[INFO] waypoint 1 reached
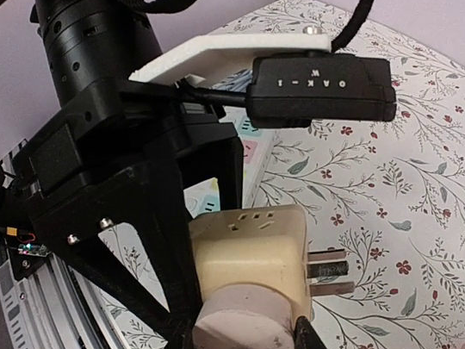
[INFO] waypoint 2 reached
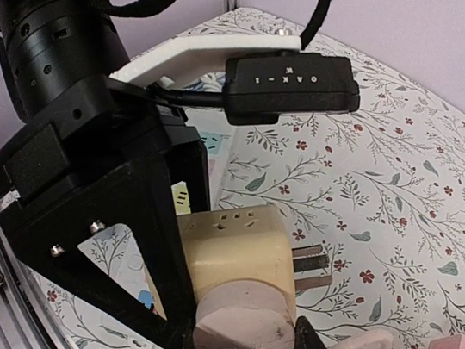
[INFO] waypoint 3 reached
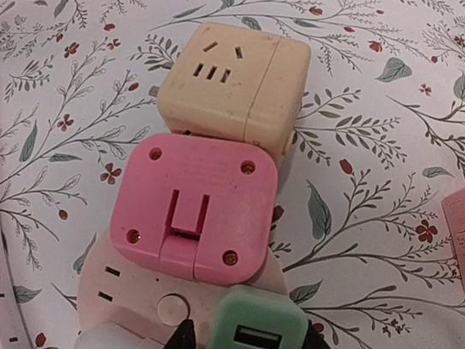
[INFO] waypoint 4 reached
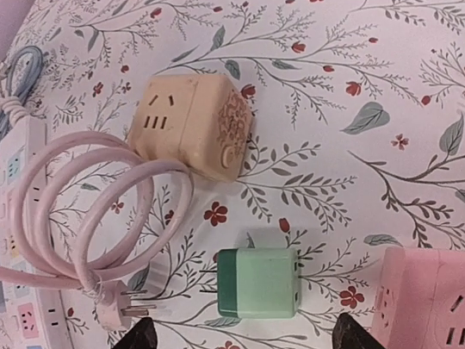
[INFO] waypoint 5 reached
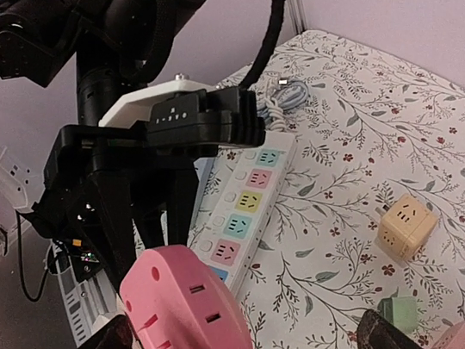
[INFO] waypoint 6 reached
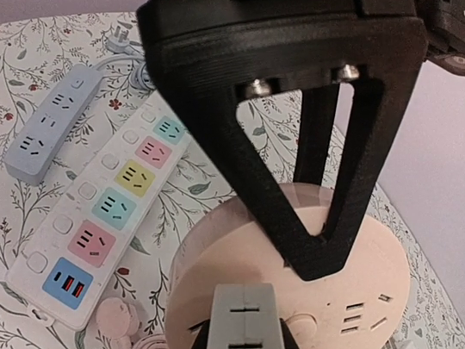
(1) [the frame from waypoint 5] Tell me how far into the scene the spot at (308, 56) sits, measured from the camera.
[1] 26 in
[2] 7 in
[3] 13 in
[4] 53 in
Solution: 1
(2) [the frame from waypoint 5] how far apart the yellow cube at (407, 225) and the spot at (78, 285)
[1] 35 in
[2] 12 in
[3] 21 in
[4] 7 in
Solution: 3
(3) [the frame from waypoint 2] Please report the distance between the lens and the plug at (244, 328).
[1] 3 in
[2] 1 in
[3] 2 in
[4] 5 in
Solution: 1
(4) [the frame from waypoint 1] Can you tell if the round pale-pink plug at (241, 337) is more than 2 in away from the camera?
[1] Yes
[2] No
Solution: 1
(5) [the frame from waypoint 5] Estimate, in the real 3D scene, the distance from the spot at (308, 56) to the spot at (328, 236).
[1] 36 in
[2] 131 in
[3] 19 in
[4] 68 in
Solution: 3
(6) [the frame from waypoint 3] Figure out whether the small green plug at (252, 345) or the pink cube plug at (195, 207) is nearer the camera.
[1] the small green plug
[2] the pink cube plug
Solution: 1
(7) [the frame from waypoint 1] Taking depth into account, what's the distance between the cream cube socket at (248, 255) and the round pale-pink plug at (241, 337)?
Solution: 1 in
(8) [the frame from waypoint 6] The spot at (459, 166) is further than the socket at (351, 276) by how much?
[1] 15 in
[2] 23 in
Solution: 1
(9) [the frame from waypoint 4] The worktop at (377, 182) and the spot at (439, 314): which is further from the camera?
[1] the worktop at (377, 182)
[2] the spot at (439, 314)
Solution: 1
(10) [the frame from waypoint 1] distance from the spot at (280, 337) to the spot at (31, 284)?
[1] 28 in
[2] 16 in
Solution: 2
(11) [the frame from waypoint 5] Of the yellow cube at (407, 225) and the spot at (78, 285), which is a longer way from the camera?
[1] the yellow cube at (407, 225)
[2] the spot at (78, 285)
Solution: 2
